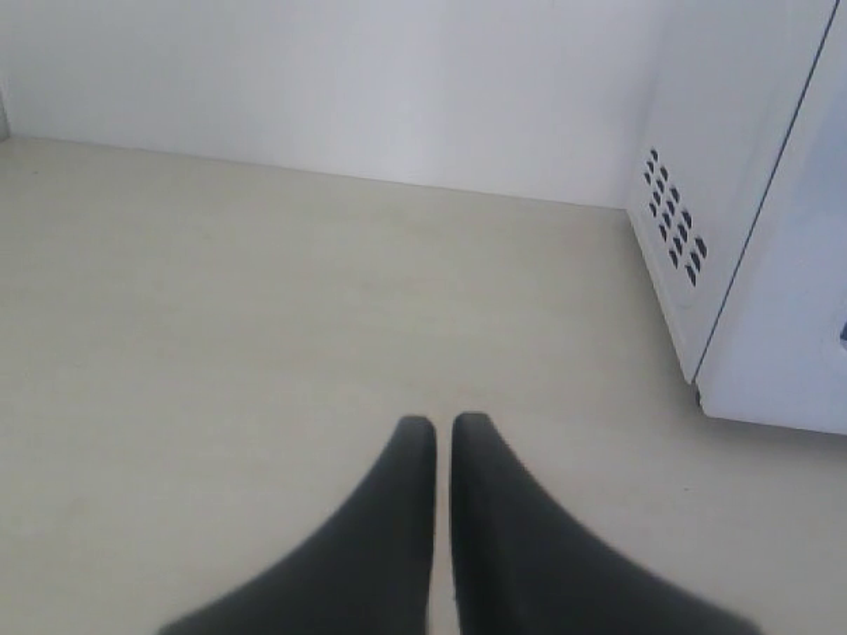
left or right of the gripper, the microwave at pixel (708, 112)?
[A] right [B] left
[A]
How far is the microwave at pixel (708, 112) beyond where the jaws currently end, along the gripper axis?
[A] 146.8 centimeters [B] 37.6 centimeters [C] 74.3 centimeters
[B]
